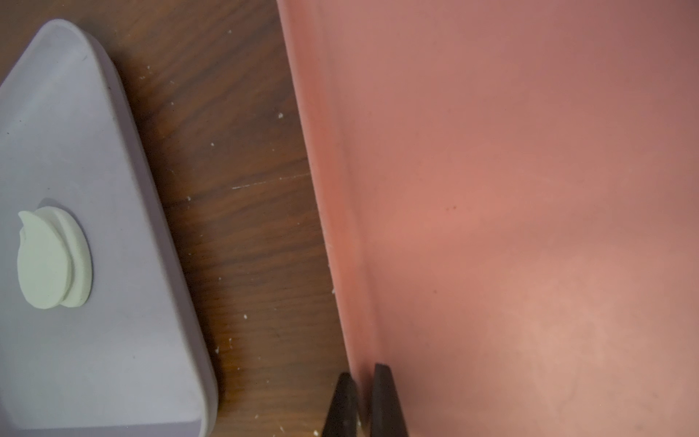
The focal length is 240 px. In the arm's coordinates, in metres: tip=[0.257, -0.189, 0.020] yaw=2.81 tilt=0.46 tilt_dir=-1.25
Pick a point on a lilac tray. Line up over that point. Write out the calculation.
Lilac tray: at (95, 341)
Where the gripper would land: (355, 350)
Gap right in the image ≈ -0.180 m
Gap up in the image ≈ -0.027 m, ignoring height (the point only appears above the landing spot because of the viewpoint)
Image right, in the arm's axes = (cos(yaw), sin(yaw)) = (cos(2.81), sin(2.81)) = (-0.946, 0.326)
Image up, in the arm's axes = (-sin(yaw), cos(yaw)) = (-0.326, -0.946)
Move = gap right × image right + gap up × image up = -0.180 × (-0.946, 0.326) + (-0.027) × (-0.326, -0.946) = (0.179, -0.033) m
New position = tip + move = (0.257, -0.189) + (0.179, -0.033) = (0.436, -0.222) m
Distance to move = √(0.179² + (-0.033)²) = 0.182 m
Already lined up (within 0.02 m)? 0.182 ≥ 0.02, so no
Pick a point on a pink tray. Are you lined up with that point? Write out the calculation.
Pink tray: at (530, 189)
Where the gripper would land: (355, 350)
Gap right in the image ≈ 0.058 m
Gap up in the image ≈ 0.062 m
Image right, in the arm's axes = (cos(yaw), sin(yaw)) = (cos(2.81), sin(2.81)) = (-0.946, 0.326)
Image up, in the arm's axes = (-sin(yaw), cos(yaw)) = (-0.326, -0.946)
Move = gap right × image right + gap up × image up = 0.058 × (-0.946, 0.326) + 0.062 × (-0.326, -0.946) = (-0.075, -0.040) m
New position = tip + move = (0.257, -0.189) + (-0.075, -0.040) = (0.182, -0.229) m
Distance to move = √((-0.075)² + (-0.040)²) = 0.085 m
Lined up (within 0.02 m)? 0.085 ≥ 0.02, so no
